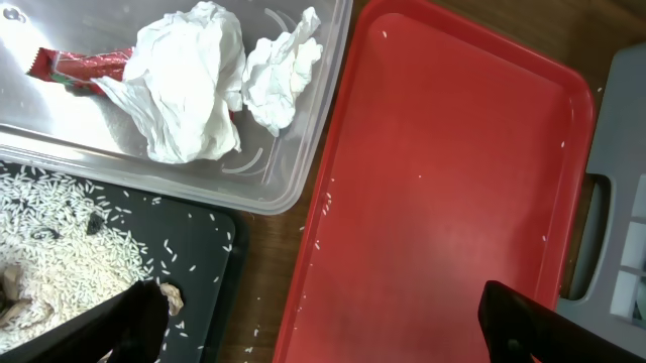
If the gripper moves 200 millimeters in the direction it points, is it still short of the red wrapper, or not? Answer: no
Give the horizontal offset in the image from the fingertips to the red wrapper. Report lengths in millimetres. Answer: left 173 millimeters
